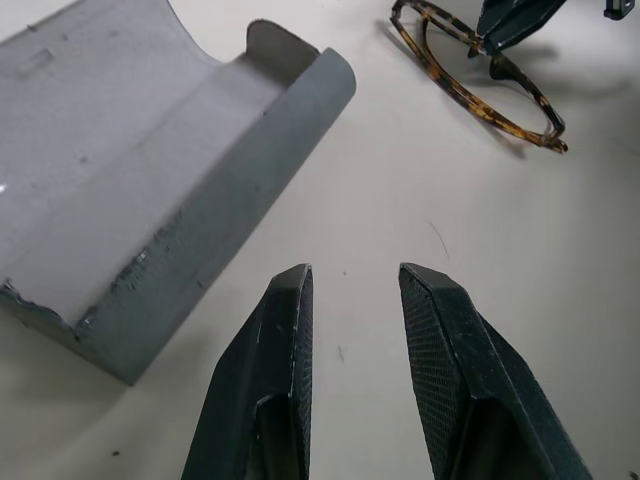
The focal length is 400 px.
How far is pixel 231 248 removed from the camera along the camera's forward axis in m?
0.134

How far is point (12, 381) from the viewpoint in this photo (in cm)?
11.6

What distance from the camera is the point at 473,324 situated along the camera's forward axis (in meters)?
0.068

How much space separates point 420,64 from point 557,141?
85 mm

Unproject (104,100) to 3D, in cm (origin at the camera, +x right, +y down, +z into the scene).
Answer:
(-9.0, -5.9, 16.3)

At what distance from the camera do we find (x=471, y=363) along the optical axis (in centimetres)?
6.2

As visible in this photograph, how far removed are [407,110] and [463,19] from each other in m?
0.103

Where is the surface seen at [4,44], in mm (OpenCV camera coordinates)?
(-115, -72, 142)

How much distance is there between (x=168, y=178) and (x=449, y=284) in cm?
12.0

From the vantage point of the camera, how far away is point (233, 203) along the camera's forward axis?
0.129 metres

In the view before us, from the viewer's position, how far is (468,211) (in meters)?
0.172

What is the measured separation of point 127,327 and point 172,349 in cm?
2.7

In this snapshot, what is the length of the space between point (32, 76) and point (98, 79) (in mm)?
23

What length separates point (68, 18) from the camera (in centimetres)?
15.6

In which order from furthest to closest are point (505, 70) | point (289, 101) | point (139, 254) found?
point (505, 70), point (289, 101), point (139, 254)

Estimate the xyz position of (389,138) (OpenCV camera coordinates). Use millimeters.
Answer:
(33, -50, 189)

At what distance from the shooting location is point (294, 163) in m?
0.152

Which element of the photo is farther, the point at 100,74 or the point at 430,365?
the point at 100,74

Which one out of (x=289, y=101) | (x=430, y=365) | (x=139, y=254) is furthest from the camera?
(x=289, y=101)

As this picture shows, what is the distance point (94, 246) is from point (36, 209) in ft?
0.088

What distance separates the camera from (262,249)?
0.150 meters

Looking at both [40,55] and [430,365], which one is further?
[40,55]
